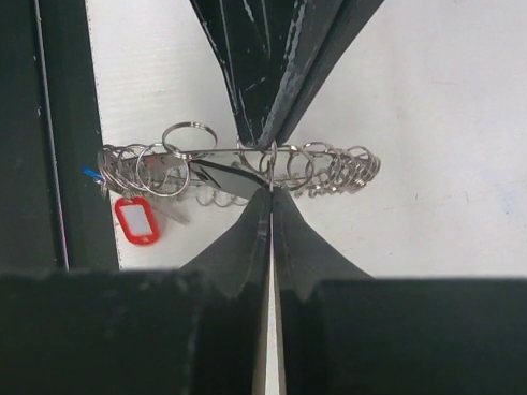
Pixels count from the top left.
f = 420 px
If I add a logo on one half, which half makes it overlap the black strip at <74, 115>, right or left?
left
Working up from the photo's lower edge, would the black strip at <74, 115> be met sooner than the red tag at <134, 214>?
no
